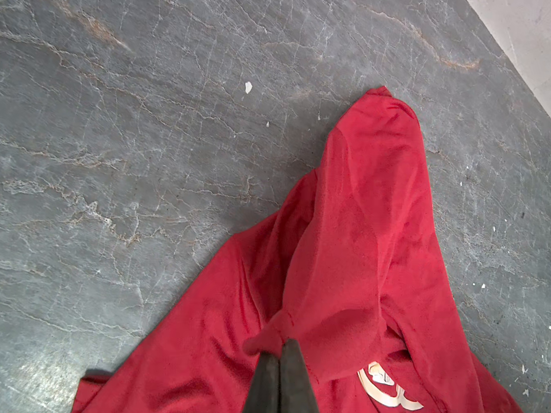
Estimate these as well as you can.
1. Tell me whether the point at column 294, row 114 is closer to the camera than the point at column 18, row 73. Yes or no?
no
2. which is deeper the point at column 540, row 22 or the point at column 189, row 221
the point at column 540, row 22
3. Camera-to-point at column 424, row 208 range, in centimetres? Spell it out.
twenty-eight centimetres
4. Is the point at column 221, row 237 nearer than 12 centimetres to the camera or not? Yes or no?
no
